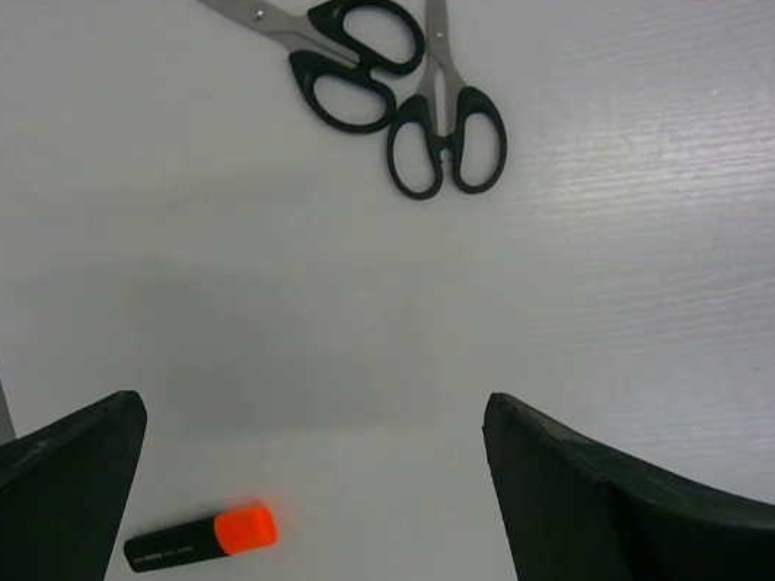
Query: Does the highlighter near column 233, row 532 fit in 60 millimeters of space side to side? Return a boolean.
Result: true
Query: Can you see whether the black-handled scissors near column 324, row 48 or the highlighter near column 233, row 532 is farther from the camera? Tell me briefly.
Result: The highlighter is the more distant one.
